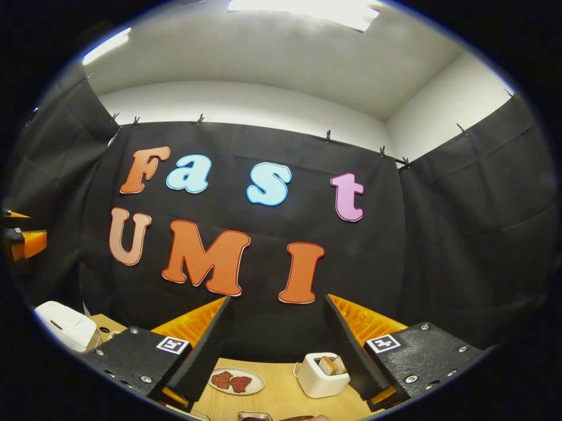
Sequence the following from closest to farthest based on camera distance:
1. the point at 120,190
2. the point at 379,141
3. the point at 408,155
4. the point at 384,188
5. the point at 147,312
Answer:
the point at 147,312 → the point at 120,190 → the point at 384,188 → the point at 408,155 → the point at 379,141

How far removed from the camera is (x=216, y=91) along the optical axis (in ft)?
5.455

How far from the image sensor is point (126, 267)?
622 mm

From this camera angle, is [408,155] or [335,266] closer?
[335,266]

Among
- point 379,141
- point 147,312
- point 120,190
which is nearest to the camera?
point 147,312

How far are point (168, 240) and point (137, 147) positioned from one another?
0.631 metres

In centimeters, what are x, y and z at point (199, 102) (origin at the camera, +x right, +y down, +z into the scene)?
(-86.9, -133.8, 157.6)

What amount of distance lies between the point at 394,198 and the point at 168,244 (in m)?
1.227

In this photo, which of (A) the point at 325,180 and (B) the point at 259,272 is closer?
(B) the point at 259,272

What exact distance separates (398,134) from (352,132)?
0.697 meters

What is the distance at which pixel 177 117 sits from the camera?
148.3cm

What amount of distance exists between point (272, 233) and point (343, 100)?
2.485 metres

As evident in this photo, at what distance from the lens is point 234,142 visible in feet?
2.875

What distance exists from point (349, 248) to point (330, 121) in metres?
1.882

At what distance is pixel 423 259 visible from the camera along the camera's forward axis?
731 mm

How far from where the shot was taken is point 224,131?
879 millimetres

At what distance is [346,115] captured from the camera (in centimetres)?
212.5

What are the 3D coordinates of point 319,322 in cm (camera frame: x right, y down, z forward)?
(17.5, 56.9, 69.0)

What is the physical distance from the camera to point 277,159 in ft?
2.957

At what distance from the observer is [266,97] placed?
186.0cm

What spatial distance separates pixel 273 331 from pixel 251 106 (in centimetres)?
221.1

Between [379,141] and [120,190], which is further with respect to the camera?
[379,141]

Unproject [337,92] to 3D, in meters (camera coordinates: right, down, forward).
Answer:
(0.778, -1.843, 1.998)
